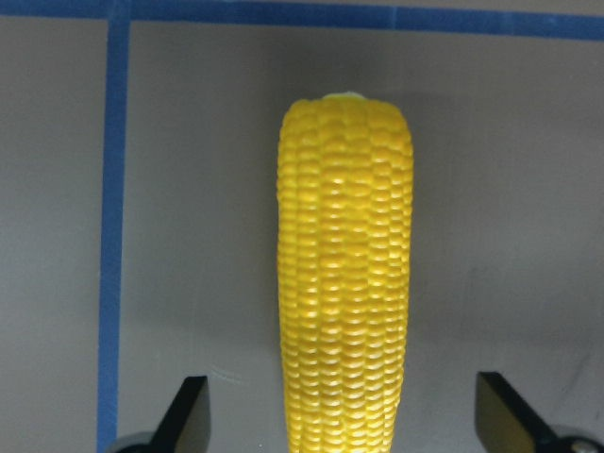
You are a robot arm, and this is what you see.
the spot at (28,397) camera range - 20.4 cm
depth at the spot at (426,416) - 19.3 cm
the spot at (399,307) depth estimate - 15.5 cm
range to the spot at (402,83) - 18.2 cm
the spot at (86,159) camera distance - 19.3 cm
